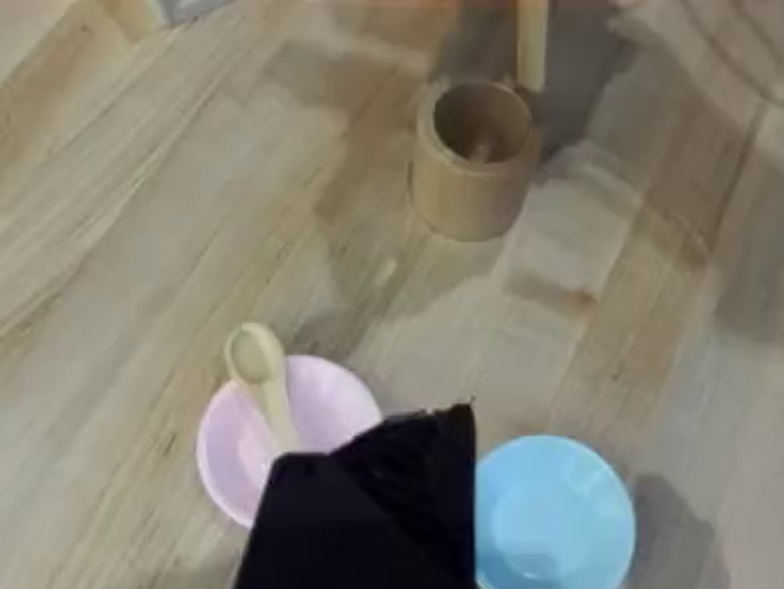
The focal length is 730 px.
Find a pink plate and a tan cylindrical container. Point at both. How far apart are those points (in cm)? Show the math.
Pink plate: at (333, 404), depth ≈ 32.9 cm
Tan cylindrical container: at (476, 130), depth ≈ 36.0 cm
Gap in the image plane ≈ 14.7 cm
Depth gap = 36.0 − 32.9 = 3.1 cm
Straight-line distance = √(gap in the image plane² + depth gap²) = √(14.7² + 3.1²) = 15.0 cm
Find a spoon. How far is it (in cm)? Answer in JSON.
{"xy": [252, 345], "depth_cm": 32.3}
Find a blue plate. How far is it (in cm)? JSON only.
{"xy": [553, 503], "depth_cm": 32.9}
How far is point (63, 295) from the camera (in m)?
0.338
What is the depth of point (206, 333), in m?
0.340
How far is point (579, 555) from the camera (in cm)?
32.3
